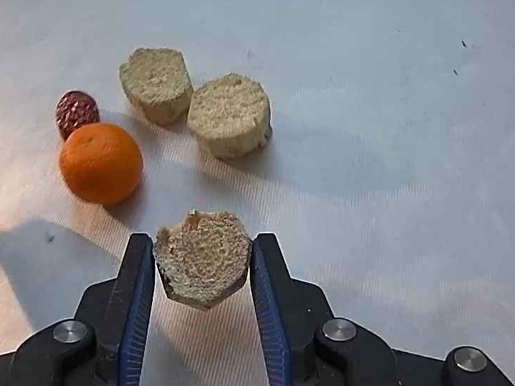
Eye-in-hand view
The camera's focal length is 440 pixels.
* **the orange width, estimated:** 1.3 inches
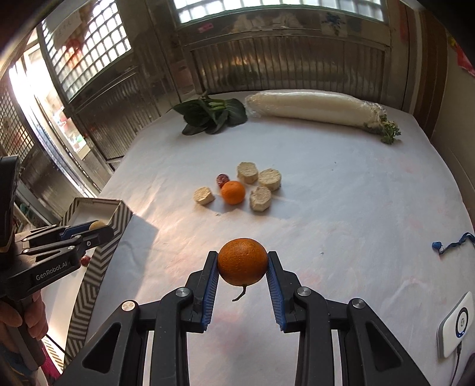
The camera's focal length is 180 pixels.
* **the small orange @ (x=233, y=191) width, estimated:** 1.3 inches
